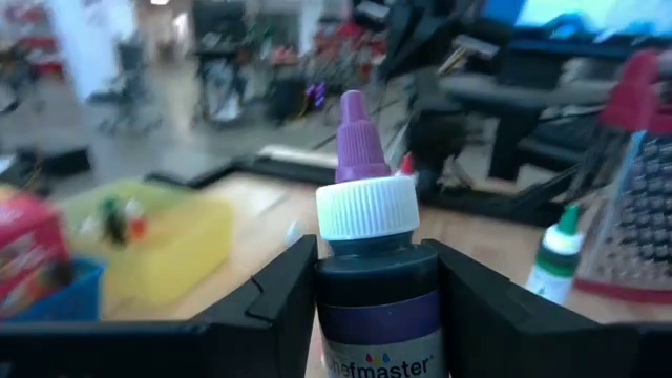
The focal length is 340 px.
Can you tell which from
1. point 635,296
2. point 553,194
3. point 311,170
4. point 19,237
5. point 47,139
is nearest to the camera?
point 19,237

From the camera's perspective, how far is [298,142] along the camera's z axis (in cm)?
375.9

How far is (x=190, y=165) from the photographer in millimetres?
2907

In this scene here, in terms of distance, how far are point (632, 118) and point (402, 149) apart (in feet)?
0.901

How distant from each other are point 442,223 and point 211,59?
4367 millimetres

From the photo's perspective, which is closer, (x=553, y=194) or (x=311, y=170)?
(x=553, y=194)

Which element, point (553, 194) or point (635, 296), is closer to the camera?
point (635, 296)

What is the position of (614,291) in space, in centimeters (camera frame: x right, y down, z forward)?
(30.8, 11.2, 37.4)

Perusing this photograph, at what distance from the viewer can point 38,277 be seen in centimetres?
25.1

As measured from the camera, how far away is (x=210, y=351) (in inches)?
1.43

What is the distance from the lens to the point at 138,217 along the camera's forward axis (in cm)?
45.8

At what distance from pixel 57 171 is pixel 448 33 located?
341.8 cm

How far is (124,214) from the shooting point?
44.4 cm

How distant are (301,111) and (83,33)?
8.618 ft

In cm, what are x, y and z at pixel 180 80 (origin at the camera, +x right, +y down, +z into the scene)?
(-206.1, -143.7, 439.7)

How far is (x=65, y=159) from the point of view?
282.5cm

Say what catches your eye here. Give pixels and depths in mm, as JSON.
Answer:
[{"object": "purple-tipped dropper bottle", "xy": [370, 275], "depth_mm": 79}]

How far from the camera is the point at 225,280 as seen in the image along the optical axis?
401mm
